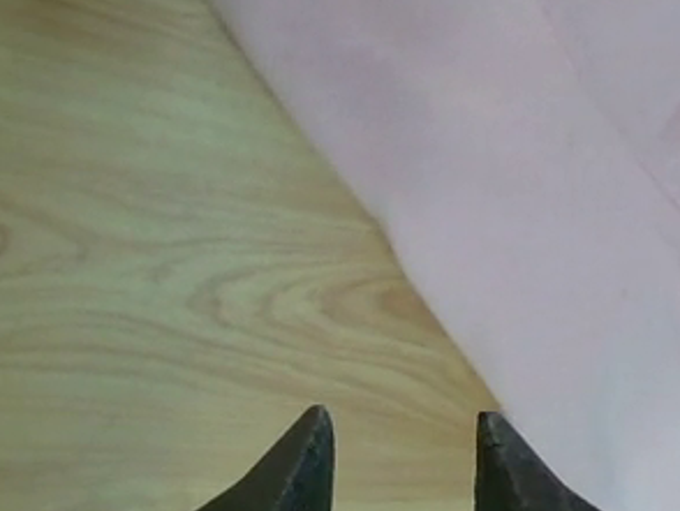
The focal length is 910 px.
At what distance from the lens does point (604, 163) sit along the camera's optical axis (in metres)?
0.262

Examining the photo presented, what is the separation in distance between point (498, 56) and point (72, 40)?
0.104 meters

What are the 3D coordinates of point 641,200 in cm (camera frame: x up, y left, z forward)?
(1.7, -9.3, 27.2)

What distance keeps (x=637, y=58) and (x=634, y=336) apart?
0.327 ft

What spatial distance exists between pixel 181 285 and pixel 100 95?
0.180 feet

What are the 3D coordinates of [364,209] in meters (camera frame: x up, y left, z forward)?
(0.013, -0.007, 0.251)

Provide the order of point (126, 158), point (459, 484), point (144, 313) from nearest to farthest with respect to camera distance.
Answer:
1. point (126, 158)
2. point (144, 313)
3. point (459, 484)

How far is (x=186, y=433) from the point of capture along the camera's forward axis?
0.264 m

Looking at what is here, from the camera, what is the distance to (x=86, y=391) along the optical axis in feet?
0.806

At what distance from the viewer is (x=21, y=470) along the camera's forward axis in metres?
0.249

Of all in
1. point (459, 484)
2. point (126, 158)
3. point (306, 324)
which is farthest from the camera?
point (459, 484)

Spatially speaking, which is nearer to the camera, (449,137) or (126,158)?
(126,158)

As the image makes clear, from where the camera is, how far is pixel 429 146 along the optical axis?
242 mm

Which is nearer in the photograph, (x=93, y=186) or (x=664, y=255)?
(x=93, y=186)

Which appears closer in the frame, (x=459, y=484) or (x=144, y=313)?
(x=144, y=313)

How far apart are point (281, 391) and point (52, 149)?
0.099 meters

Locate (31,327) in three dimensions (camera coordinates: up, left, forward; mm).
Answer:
(-18, 77, 231)

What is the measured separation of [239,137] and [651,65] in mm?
117

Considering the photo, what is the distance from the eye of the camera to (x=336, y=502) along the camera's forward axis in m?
0.300

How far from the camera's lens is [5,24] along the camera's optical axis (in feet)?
0.650

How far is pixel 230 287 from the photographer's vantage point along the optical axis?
0.810ft

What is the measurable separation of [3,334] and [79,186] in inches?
1.70

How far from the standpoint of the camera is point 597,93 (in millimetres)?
250
